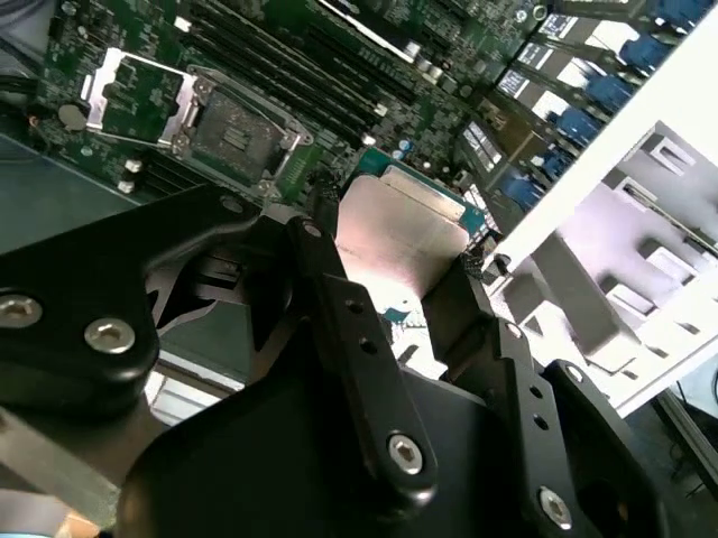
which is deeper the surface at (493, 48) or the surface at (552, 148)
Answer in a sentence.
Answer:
The surface at (493, 48) is the more distant one.
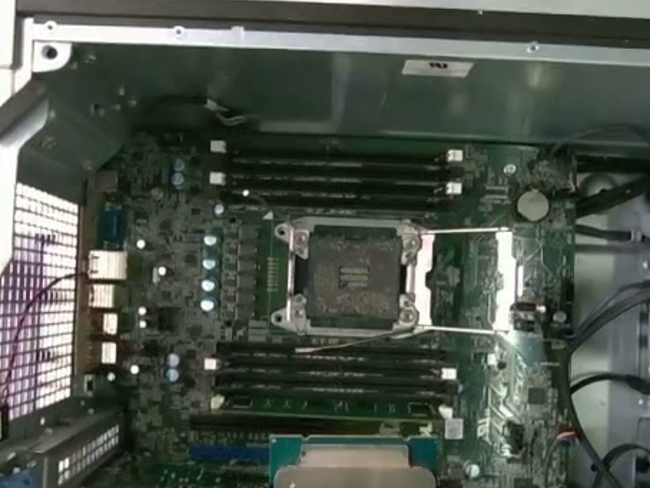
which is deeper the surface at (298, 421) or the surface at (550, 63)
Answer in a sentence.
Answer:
The surface at (298, 421) is the more distant one.
